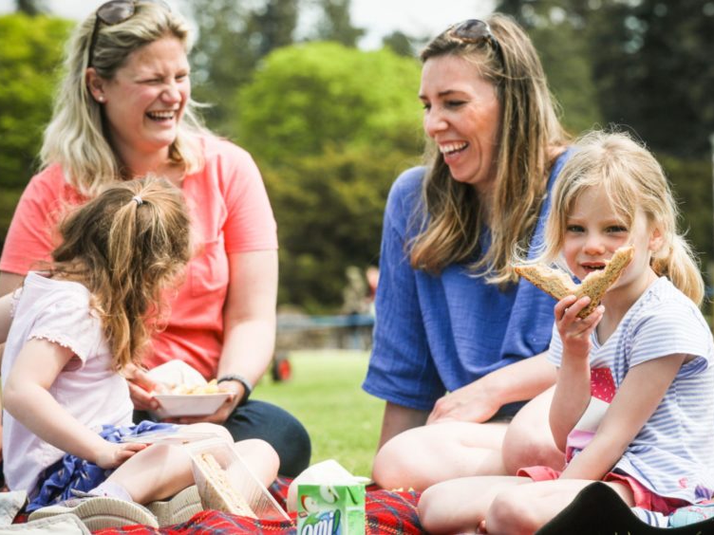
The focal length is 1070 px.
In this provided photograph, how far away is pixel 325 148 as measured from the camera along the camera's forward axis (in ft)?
128

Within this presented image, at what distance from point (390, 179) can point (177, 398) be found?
33.1 m

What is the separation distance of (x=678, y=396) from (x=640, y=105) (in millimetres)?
37158

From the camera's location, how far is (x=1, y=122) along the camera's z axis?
118 feet

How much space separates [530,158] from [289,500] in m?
1.63

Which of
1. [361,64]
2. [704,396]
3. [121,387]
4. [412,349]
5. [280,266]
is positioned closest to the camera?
[704,396]

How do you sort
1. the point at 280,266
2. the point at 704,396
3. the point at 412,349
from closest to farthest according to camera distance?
the point at 704,396 → the point at 412,349 → the point at 280,266

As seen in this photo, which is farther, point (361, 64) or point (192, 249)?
point (361, 64)

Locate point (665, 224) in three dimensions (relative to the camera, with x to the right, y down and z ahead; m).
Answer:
(0.93, -0.13, 3.21)

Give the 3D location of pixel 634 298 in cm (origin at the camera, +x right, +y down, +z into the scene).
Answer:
(82, 9, 315)

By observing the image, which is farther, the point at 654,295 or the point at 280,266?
the point at 280,266

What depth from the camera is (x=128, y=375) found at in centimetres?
375

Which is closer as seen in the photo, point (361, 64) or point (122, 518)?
point (122, 518)

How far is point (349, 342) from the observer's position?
2866 centimetres

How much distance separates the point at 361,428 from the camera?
7.50 meters

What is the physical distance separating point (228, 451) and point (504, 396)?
1.02 meters

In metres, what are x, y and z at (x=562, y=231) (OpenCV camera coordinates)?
(0.62, -0.11, 3.24)

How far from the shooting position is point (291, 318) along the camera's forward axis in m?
28.1

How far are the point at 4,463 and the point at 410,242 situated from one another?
1784 mm

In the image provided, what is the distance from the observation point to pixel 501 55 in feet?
13.7

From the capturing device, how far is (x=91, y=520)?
3048 mm

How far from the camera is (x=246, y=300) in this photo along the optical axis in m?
4.38

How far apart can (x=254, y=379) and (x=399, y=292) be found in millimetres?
732
